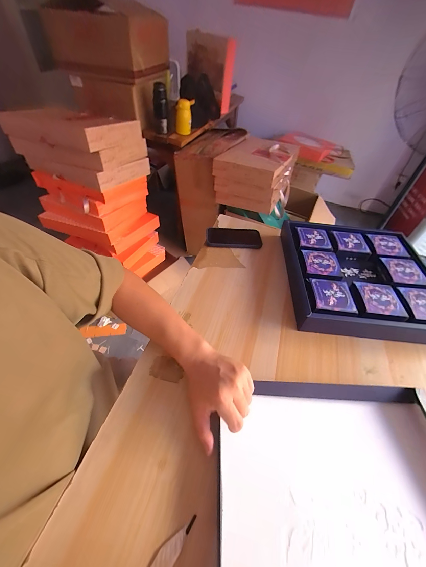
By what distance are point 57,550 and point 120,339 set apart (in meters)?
1.053

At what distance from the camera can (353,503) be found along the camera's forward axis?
32.5cm

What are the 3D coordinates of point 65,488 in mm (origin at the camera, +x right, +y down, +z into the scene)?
(-190, 265, 306)

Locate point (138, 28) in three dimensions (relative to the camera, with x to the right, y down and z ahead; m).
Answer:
(-0.302, -1.037, 0.964)

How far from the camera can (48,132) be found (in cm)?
94.5

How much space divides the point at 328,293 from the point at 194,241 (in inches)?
50.27

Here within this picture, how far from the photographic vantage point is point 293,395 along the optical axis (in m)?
0.407

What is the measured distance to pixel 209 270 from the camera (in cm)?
61.4

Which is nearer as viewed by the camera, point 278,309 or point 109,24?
point 278,309

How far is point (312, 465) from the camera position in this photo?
346 mm

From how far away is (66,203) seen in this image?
1162mm

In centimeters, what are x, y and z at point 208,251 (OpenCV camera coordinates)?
(-1.3, -9.0, 66.5)

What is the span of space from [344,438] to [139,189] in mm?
1226

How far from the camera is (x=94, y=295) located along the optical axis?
38.9cm

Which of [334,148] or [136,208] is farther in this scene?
[334,148]

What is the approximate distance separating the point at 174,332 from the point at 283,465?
257mm

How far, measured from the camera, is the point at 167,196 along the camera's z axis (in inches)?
88.33

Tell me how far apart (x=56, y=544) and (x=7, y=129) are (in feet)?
4.619

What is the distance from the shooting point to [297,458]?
35.2 cm

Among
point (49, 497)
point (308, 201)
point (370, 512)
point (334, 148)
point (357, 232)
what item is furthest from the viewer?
point (334, 148)

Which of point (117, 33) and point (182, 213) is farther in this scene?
point (182, 213)

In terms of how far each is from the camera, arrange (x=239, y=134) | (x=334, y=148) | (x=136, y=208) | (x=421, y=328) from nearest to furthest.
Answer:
1. (x=421, y=328)
2. (x=136, y=208)
3. (x=239, y=134)
4. (x=334, y=148)

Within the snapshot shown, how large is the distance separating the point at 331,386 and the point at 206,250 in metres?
0.437
